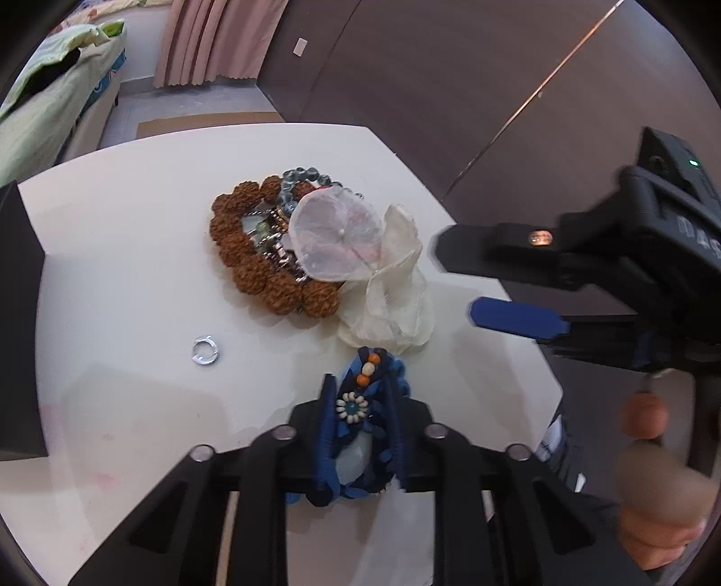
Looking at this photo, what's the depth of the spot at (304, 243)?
Around 124 mm.
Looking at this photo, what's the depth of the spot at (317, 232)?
Around 128 mm.
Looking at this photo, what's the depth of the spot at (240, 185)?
Around 141 mm.
